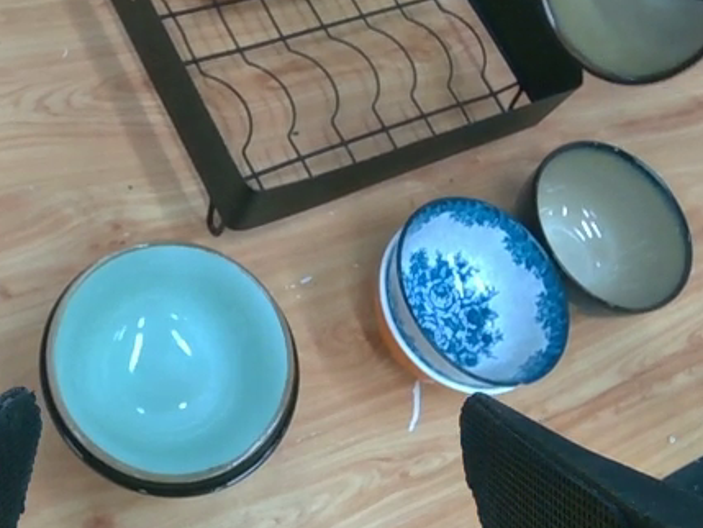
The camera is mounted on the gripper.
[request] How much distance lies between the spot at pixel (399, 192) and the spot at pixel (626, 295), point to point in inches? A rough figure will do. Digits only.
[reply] 7
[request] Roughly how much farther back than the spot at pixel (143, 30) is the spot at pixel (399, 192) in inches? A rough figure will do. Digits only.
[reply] 3
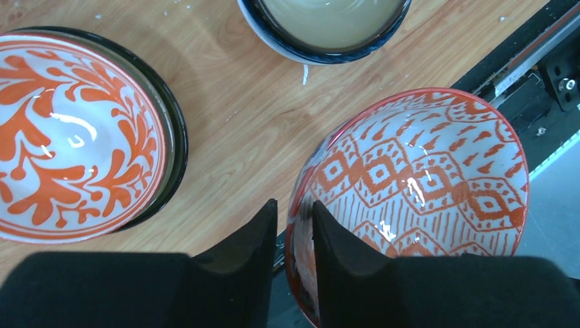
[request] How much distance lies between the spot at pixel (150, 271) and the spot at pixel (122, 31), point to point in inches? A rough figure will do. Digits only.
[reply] 10
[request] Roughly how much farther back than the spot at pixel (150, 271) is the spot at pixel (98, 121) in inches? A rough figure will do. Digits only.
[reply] 7
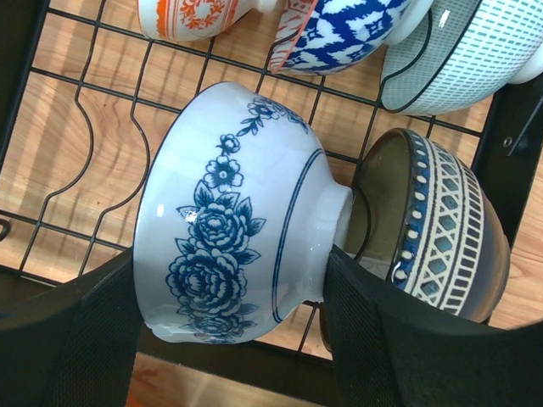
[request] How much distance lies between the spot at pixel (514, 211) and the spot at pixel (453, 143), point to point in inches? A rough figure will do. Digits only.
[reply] 3
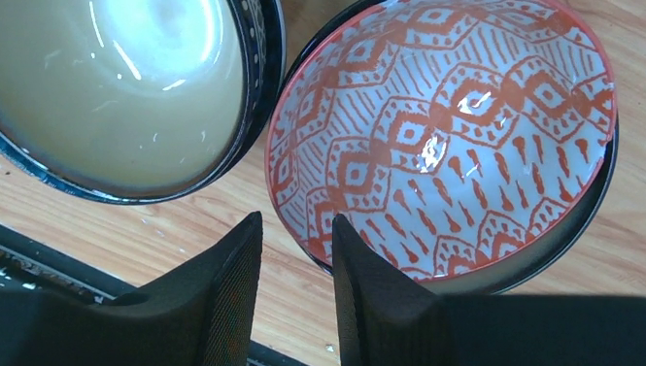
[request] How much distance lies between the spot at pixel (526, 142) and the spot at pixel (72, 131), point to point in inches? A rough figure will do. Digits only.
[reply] 7
